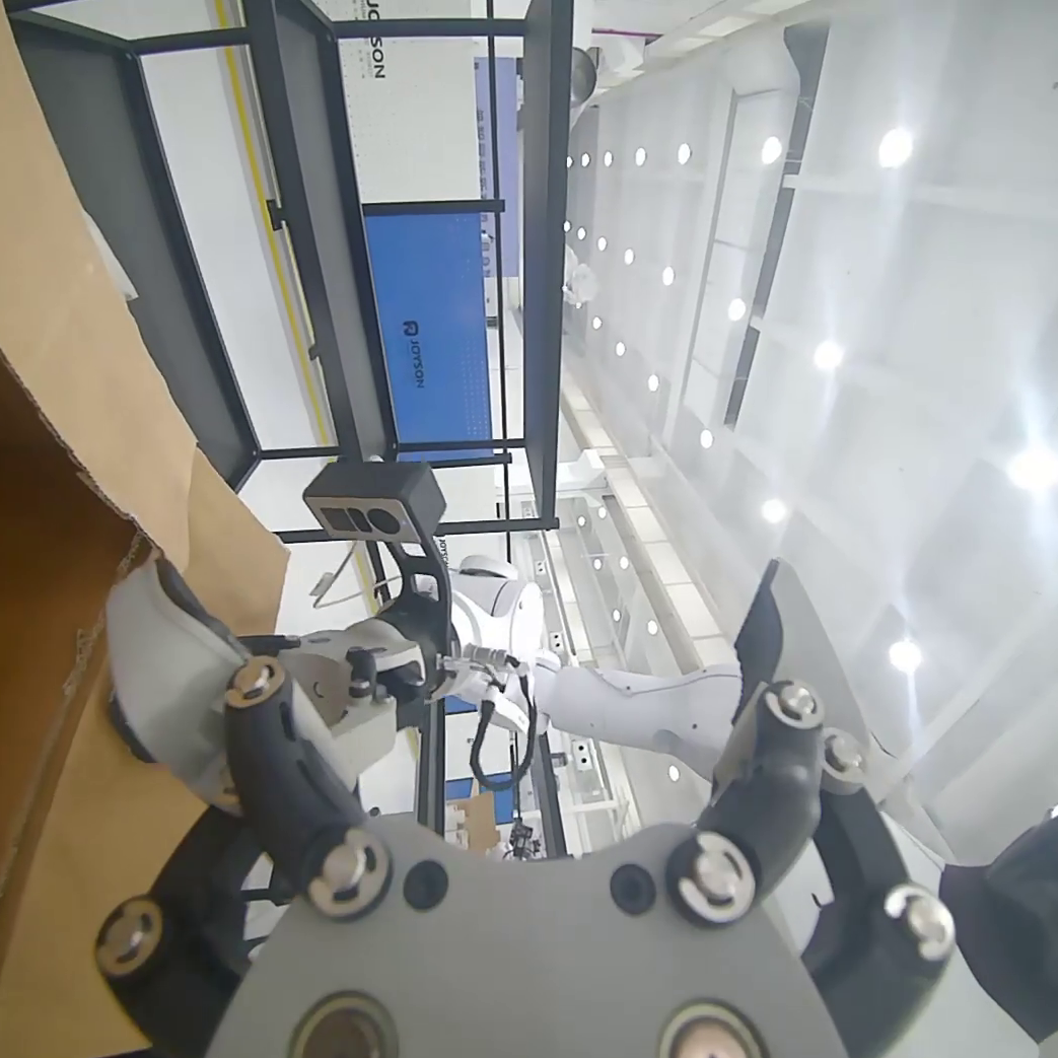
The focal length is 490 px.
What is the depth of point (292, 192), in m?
0.599
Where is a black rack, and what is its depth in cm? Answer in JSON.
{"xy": [544, 253], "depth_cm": 71.4}
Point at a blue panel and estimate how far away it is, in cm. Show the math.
Location: (439, 305)
Opposite edges: (424, 214), (434, 442)
Apparent size = √((434 − 424)² + (442 − 214)²) = 228 px
Physical size ≈ 126.6 cm
Distance from the camera = focal length × physical size / apparent size = 490 × 126.6 / 228 = 272.1 cm
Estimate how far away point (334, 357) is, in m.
0.732
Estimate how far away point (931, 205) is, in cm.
310.8
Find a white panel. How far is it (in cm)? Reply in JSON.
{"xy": [407, 102], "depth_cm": 210.0}
